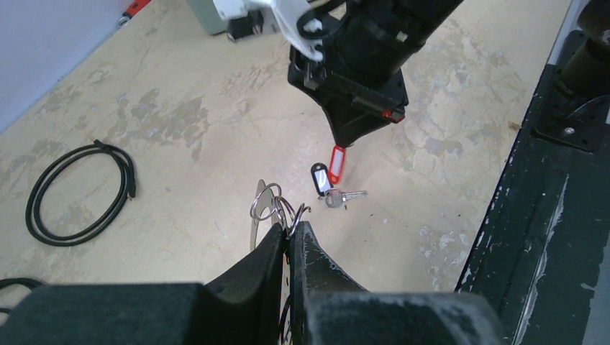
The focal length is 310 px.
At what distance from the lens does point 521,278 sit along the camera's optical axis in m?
0.318

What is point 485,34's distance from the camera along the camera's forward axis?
476mm

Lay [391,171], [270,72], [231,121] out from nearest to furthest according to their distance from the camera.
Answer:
[391,171] < [231,121] < [270,72]

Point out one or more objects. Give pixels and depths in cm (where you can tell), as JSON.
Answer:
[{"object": "red tag", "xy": [337, 164], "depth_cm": 35.3}, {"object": "keyring", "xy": [267, 203]}]

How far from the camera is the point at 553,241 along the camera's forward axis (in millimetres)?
329

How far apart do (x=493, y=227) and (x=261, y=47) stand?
0.437 m

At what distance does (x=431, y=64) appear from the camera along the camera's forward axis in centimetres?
46.2

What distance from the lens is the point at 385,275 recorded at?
34.1cm

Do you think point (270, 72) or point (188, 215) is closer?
point (188, 215)

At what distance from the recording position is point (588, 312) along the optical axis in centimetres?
29.8

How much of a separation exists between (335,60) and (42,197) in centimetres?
47.3

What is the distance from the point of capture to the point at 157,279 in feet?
1.216

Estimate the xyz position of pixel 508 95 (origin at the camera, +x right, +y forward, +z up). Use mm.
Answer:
(274, 423, 110)

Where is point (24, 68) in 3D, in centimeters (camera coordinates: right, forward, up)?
(-49.1, 52.6, 18.3)

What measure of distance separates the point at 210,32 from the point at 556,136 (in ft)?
1.784

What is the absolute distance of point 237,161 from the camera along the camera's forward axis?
42.8cm

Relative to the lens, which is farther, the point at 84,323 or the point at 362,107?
the point at 362,107

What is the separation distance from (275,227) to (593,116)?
450mm
